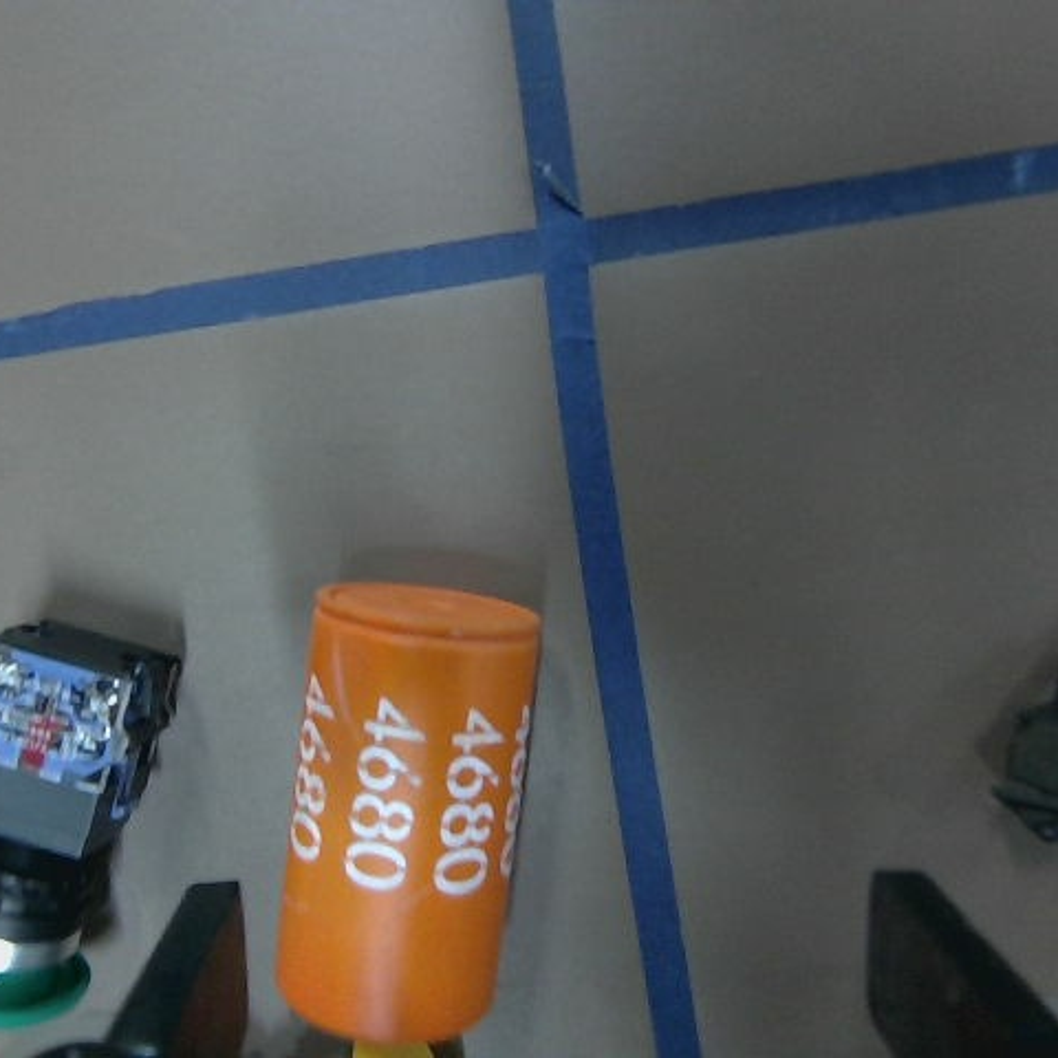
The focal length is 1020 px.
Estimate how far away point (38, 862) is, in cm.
21.1
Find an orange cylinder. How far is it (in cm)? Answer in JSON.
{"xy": [422, 677], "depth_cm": 18.4}
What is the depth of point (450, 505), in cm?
22.8
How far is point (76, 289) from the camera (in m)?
0.230
